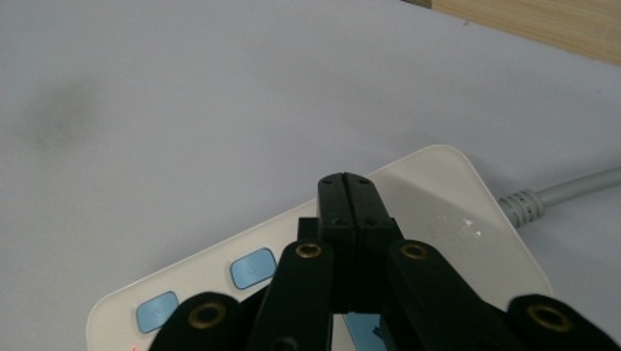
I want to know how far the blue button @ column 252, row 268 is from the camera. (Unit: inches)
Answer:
4.8 in
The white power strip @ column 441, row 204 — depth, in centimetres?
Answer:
11.8 cm
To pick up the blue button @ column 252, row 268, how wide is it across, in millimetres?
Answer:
11 mm
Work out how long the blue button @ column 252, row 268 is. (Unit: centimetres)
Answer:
1.7 cm
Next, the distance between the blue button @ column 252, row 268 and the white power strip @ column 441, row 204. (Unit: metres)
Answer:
0.076 m
